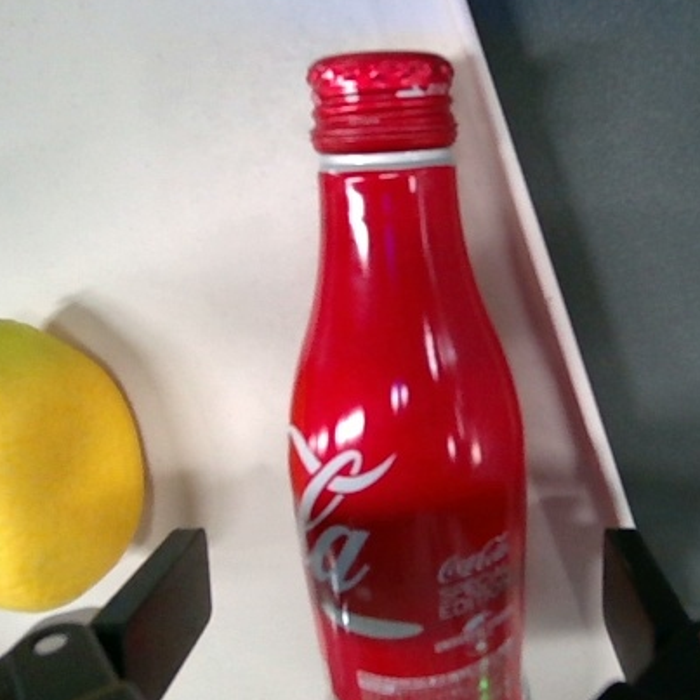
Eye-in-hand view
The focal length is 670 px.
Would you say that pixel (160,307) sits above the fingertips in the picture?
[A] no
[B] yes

B

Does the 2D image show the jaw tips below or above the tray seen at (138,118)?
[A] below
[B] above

A

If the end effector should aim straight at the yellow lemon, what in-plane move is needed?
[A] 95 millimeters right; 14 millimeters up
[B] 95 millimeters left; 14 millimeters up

B

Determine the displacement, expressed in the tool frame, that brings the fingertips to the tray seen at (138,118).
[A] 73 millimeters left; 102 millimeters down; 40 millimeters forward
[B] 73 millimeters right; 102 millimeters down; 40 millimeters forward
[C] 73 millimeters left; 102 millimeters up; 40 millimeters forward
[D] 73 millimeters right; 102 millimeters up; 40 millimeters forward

C

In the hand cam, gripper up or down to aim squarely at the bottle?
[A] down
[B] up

B

